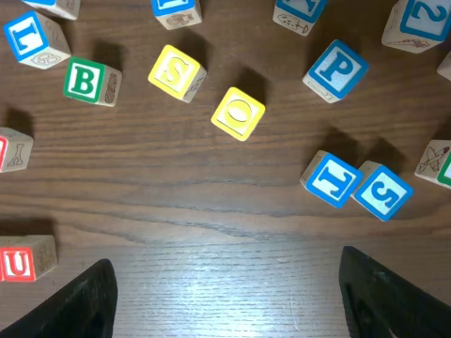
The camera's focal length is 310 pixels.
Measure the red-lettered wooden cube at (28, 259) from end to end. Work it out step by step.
Real size ≈ 4.0 cm
Edges: (26, 236), (31, 280)
Size in the image = √((31 − 26)² + (280 − 236)²) = 44 px
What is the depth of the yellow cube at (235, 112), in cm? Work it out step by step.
Real size ≈ 3.0 cm
Edges: (220, 103), (256, 125)
Size in the image = √((256 − 220)² + (125 − 103)²) = 42 px
Depth = focal length × real size ÷ size in the image = 310 × 3.0 ÷ 42 = 22.1 cm
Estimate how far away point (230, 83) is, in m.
0.244
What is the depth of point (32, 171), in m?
0.277
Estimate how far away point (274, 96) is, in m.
0.241
